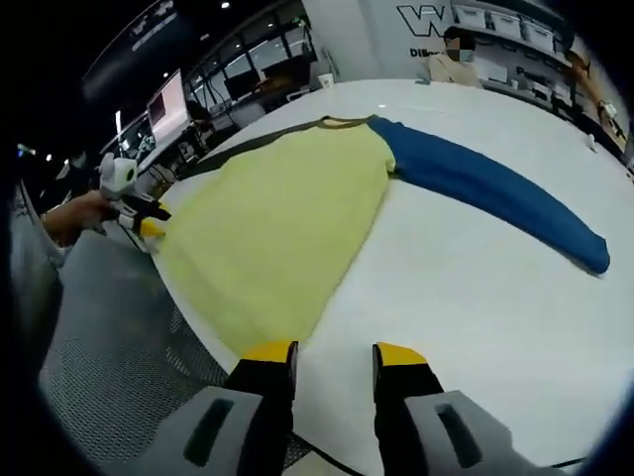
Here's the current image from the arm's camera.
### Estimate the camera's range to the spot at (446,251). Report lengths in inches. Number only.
6.1

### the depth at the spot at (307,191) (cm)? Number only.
25.2

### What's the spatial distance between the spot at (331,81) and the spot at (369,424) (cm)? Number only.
114.9

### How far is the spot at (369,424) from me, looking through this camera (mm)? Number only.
92

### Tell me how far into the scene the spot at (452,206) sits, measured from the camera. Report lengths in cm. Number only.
18.2

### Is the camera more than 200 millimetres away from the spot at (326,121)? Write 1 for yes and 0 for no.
1

